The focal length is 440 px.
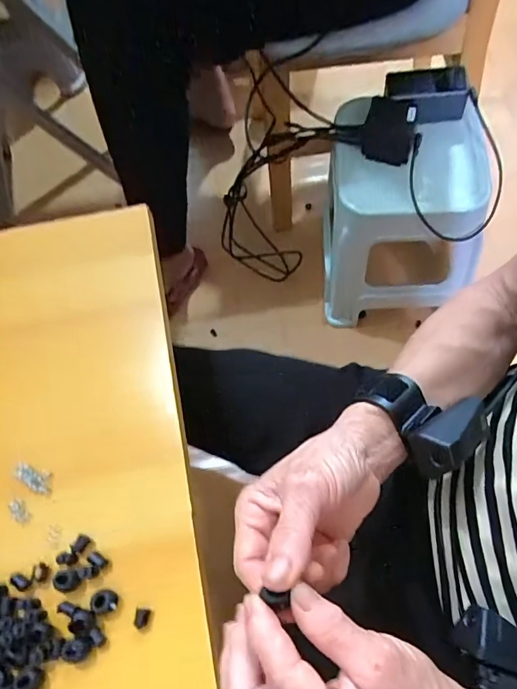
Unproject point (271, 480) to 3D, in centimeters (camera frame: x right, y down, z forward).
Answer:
(1.0, 8.8, 25.8)

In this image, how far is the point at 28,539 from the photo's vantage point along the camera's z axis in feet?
1.112

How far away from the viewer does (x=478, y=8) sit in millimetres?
801

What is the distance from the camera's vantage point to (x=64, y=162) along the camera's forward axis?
1.458 metres

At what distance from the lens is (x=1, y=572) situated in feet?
1.074

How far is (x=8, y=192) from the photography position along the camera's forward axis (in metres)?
1.486

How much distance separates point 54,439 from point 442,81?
2.602 feet

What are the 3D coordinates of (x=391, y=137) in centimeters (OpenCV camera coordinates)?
(22.8, -29.8, 79.4)

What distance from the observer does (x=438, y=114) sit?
0.804 metres

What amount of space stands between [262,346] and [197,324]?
0.143m

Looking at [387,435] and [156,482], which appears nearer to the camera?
[387,435]

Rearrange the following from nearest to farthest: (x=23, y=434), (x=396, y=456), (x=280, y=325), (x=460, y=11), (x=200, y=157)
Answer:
(x=396, y=456)
(x=23, y=434)
(x=460, y=11)
(x=280, y=325)
(x=200, y=157)

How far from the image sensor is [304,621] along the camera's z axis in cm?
18.9

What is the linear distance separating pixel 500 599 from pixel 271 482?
7.13 inches

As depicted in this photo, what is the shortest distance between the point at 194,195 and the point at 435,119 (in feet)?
2.122

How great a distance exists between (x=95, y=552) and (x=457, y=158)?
0.786 meters

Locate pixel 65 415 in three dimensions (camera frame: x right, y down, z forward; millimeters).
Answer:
(-152, 72, 397)

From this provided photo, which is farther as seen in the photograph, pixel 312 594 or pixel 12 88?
pixel 12 88

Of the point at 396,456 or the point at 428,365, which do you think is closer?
the point at 396,456

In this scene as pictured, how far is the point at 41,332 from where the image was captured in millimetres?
449

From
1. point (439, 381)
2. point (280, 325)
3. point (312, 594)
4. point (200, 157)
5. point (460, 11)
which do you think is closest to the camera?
point (312, 594)

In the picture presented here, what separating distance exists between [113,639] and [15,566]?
93 mm

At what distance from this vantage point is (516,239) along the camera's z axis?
1.331 metres
